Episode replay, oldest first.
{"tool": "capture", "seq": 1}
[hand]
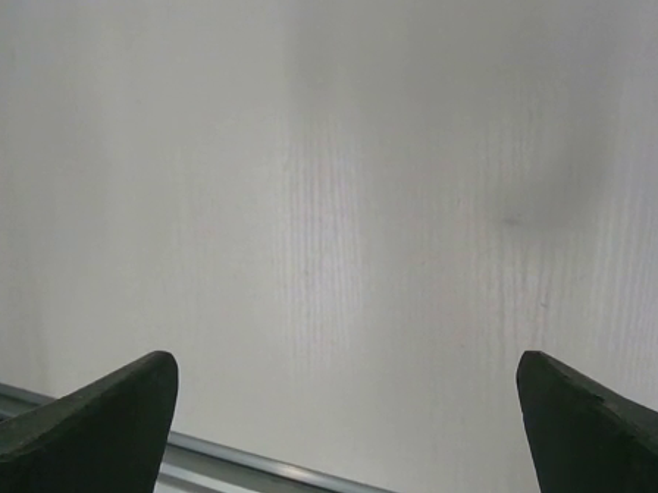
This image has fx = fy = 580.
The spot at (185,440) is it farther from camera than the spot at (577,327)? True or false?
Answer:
true
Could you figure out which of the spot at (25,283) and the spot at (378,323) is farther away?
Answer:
spot at (25,283)
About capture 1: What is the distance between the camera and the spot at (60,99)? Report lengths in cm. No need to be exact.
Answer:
41
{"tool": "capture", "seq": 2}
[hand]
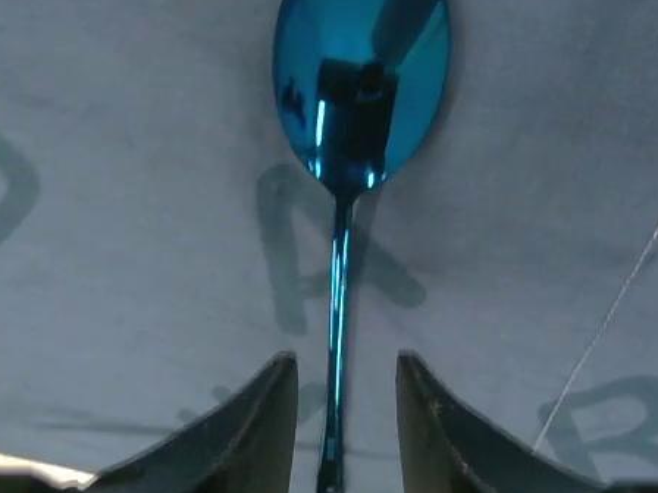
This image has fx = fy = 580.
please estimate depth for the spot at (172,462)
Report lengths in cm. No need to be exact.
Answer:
8
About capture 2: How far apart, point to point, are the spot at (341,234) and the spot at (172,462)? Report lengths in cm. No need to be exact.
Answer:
9
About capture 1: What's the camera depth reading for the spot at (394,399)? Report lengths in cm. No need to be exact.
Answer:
33
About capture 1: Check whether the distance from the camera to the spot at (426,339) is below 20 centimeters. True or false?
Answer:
false
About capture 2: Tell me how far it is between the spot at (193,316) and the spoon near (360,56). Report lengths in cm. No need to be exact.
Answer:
10
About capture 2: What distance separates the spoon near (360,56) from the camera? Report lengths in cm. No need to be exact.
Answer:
13
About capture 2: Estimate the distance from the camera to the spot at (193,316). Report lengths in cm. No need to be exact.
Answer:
19
